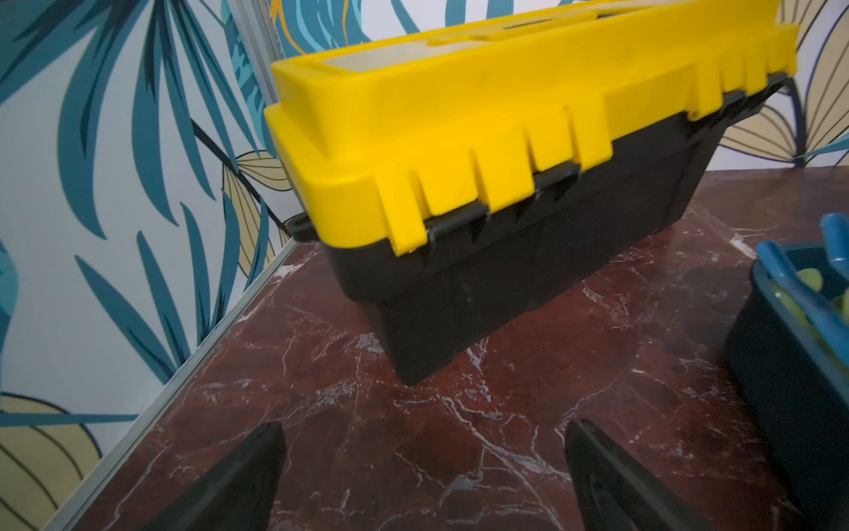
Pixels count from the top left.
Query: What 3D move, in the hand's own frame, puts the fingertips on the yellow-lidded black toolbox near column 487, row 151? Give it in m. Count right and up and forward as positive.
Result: [0.025, 0.072, 0.063]
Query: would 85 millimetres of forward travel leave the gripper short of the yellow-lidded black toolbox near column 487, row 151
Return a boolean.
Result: False
